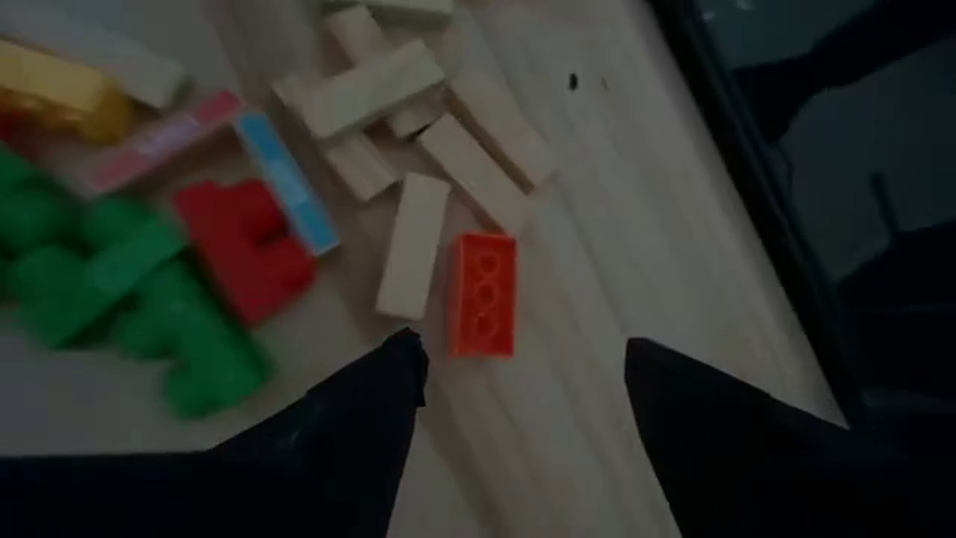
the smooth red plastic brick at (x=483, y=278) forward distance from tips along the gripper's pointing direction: 13.9 centimetres
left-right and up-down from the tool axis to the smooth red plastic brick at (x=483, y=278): left: 1.0 centimetres, down: 3.6 centimetres
